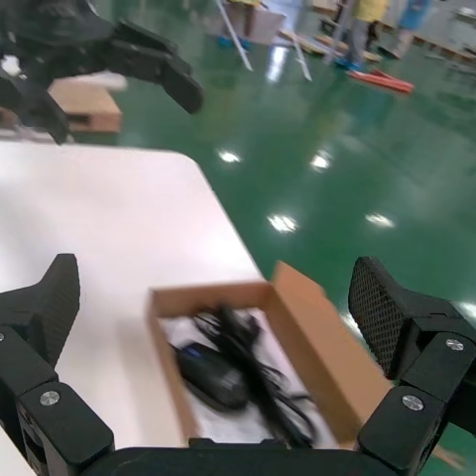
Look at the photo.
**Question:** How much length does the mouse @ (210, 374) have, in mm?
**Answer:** 105 mm

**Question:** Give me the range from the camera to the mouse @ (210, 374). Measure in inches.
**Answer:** 19.0 in

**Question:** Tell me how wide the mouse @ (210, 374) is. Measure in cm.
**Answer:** 5.3 cm

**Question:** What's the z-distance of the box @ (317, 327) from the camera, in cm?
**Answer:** 54.0 cm

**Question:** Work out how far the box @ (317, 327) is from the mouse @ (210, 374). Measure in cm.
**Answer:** 15.3 cm

